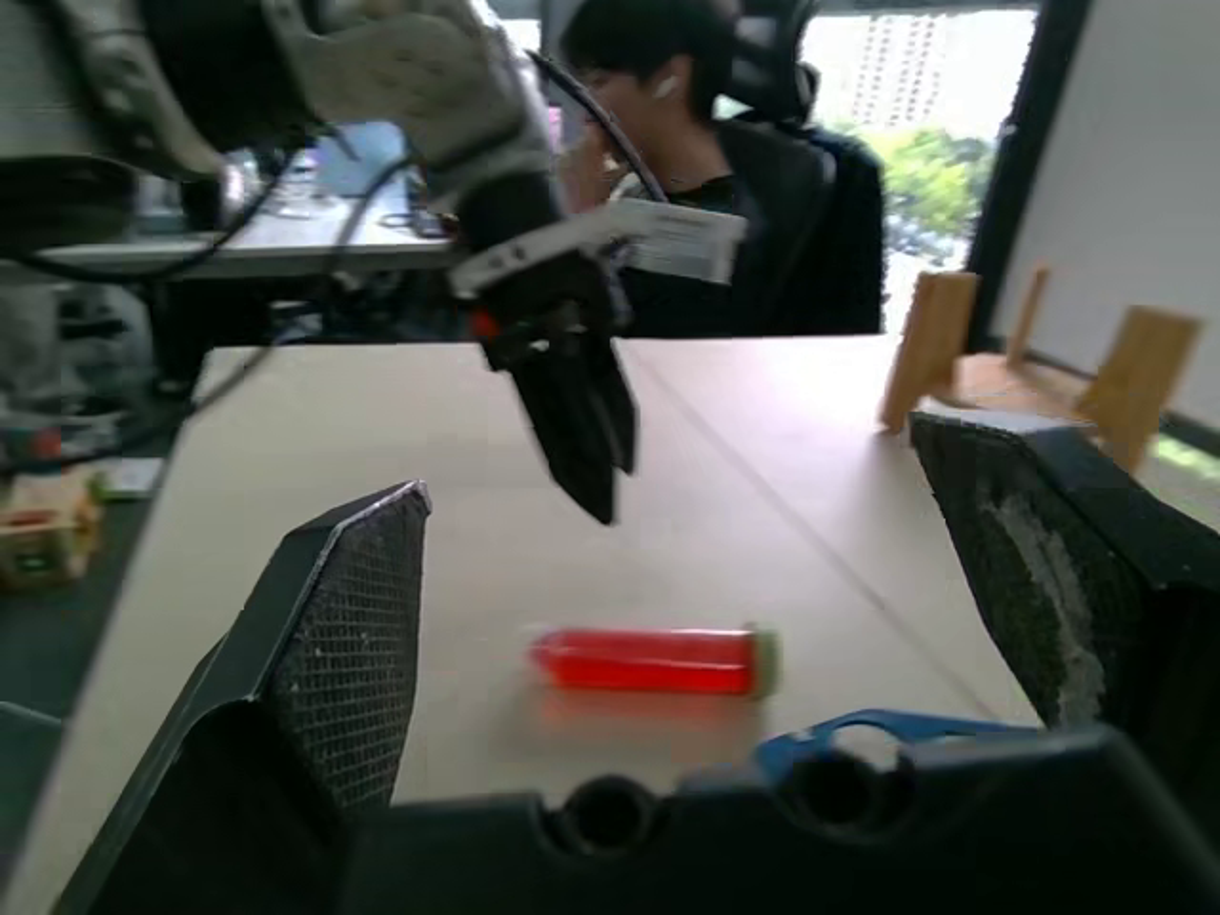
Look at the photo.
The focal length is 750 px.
the red tube observed depth ... 32 centimeters
length estimate for the red tube ... 10 centimeters
